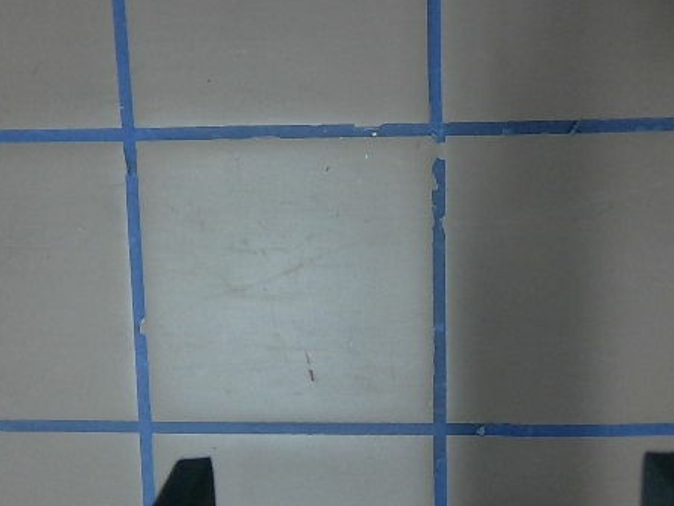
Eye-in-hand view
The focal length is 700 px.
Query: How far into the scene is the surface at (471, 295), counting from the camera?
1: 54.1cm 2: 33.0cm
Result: 1
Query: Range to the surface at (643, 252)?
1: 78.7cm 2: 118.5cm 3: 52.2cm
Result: 3
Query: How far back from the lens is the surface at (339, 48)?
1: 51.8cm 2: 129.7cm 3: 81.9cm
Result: 1
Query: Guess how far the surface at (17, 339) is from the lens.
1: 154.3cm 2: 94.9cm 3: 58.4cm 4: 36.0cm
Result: 3
